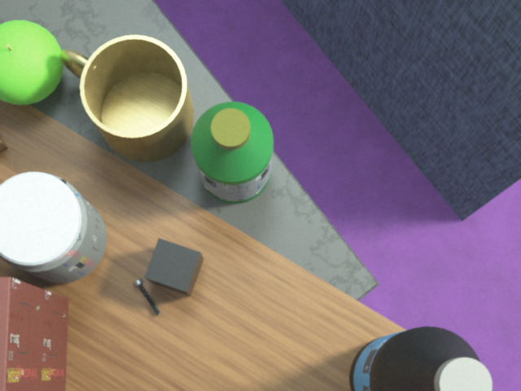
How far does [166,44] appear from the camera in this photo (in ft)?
2.93

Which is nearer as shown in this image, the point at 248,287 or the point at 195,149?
the point at 195,149

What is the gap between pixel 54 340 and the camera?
787 mm

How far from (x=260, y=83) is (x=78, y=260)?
1.04 metres

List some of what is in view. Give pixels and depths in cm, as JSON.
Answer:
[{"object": "bolt", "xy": [146, 296], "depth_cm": 84.3}, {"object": "mug", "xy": [135, 96], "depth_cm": 87.9}]

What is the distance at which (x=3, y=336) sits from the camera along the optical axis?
25.19 inches

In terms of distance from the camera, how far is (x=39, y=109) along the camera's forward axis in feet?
2.89

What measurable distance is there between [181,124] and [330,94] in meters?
0.98

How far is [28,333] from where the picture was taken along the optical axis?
69.8 centimetres

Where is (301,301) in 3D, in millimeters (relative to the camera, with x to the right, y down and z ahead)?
(37, 95, 849)

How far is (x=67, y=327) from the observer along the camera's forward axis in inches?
33.10

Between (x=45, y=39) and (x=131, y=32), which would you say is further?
(x=131, y=32)

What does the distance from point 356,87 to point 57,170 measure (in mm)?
966

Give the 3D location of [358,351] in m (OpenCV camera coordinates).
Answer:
(0.087, 0.138, 0.841)

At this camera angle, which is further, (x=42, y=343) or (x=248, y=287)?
(x=248, y=287)

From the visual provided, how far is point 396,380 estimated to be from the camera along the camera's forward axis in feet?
2.06

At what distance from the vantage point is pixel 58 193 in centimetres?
73.7

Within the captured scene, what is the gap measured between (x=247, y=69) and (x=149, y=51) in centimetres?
96.2
